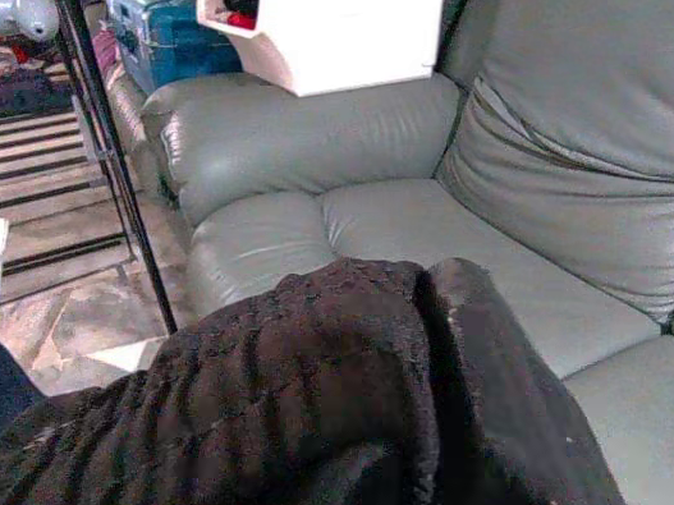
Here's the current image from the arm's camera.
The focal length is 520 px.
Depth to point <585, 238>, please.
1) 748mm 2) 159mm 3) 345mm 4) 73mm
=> 1
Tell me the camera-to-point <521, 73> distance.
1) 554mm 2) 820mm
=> 2
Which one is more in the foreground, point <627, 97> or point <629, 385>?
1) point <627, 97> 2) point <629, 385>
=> 2
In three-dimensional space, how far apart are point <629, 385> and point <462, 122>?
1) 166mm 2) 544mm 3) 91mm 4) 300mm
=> 2
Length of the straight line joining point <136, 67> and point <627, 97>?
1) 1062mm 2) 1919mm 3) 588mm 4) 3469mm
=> 1
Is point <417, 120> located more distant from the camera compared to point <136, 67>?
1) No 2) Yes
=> 1
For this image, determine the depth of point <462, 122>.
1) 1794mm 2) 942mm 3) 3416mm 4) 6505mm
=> 2
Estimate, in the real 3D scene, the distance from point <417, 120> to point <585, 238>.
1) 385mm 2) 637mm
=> 1
